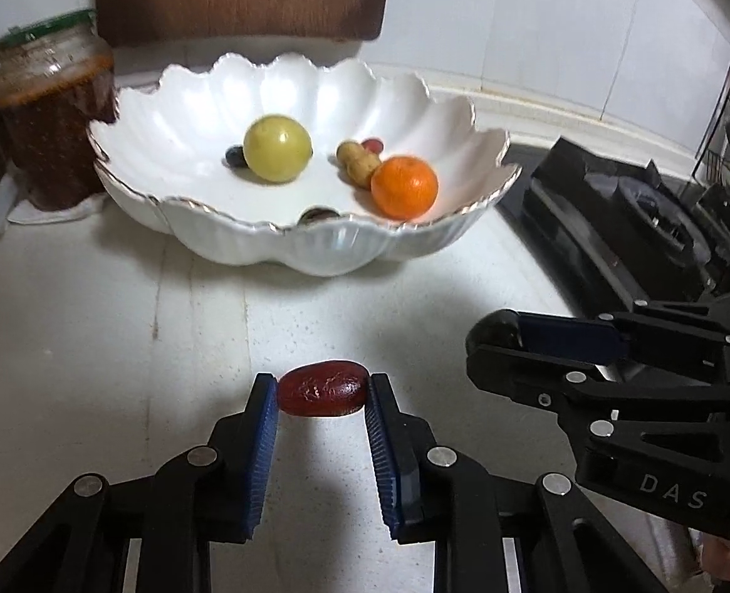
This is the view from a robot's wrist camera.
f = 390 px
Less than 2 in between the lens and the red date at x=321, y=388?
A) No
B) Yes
A
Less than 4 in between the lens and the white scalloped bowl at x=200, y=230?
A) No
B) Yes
A
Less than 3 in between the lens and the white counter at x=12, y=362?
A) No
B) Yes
A
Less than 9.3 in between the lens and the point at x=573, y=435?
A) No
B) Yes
B
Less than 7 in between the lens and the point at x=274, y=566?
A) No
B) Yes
B
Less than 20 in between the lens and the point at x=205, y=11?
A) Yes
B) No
A
